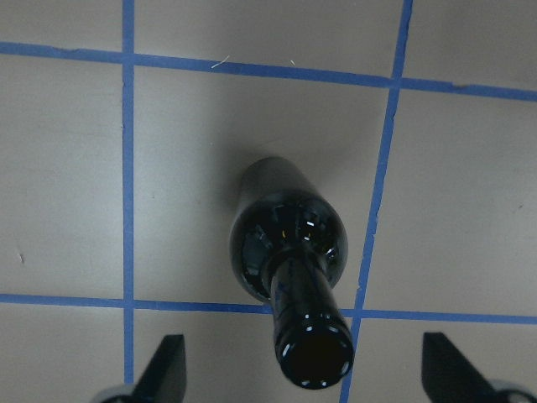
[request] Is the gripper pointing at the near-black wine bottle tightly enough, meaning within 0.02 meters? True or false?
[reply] false
